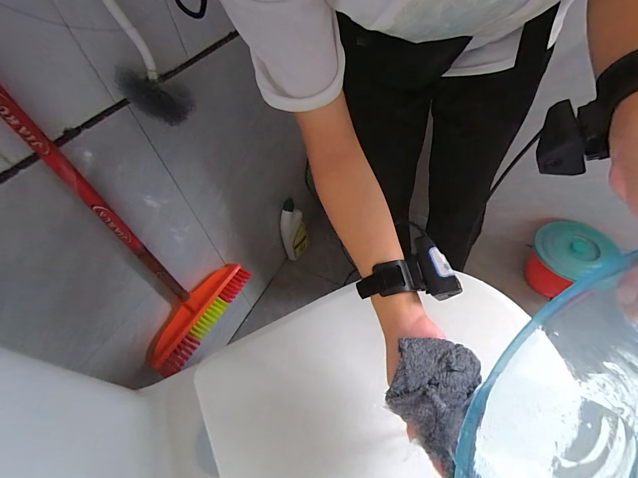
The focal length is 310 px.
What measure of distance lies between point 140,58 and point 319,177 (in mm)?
324

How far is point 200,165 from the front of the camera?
2.059ft

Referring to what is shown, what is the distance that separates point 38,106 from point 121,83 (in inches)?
4.06

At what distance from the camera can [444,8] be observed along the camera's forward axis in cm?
24.2

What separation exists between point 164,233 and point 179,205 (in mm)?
62

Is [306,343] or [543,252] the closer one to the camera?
[306,343]

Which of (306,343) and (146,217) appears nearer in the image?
(306,343)

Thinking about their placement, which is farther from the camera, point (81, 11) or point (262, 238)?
point (262, 238)

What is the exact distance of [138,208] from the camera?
0.520 m

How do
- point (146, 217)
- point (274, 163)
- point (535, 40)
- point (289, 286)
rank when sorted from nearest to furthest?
point (535, 40)
point (146, 217)
point (274, 163)
point (289, 286)

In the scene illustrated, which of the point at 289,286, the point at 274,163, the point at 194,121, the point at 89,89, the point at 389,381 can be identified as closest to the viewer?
the point at 389,381

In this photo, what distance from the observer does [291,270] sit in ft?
3.479

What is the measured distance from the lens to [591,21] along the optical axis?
0.874ft

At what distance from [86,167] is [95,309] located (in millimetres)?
253

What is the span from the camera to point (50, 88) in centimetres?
37.3

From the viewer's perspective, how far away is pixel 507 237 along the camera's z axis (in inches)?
41.29

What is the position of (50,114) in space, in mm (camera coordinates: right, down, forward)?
(-325, -151, 373)

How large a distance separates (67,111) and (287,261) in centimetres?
75.6

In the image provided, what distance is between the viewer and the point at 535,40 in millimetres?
378

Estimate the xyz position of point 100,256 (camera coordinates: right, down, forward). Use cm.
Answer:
(-33.8, 2.8, 47.6)

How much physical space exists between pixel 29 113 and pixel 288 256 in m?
0.767

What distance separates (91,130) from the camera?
1.409 ft

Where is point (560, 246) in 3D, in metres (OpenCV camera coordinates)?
(0.664, 0.021, 0.844)
